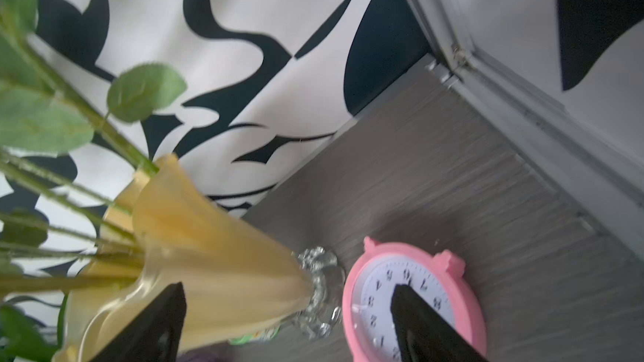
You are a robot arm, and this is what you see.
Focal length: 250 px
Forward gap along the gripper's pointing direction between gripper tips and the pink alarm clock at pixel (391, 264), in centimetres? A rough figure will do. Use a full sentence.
The approach depth from the fingertips to the pink alarm clock at pixel (391, 264) is about 10 cm.
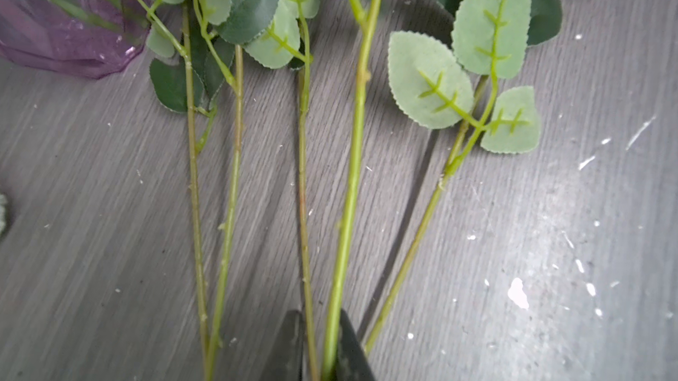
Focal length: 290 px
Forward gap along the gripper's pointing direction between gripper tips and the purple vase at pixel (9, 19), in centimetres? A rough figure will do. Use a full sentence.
The approach depth from the fingertips to the purple vase at pixel (9, 19) is about 8 cm.
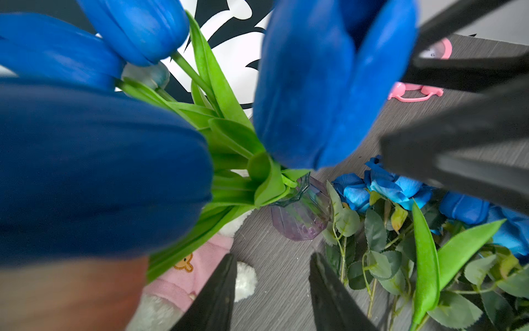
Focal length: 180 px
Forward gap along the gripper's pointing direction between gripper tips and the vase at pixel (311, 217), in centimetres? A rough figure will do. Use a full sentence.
The approach depth from the fingertips to the vase at pixel (311, 217) is about 11 cm.
